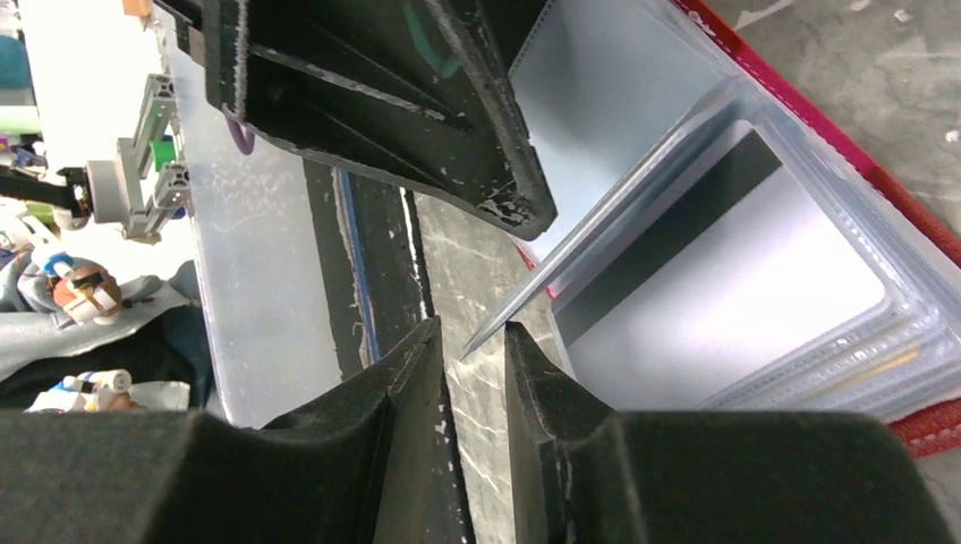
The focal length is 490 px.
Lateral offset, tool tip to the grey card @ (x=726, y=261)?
6.3 cm to the right

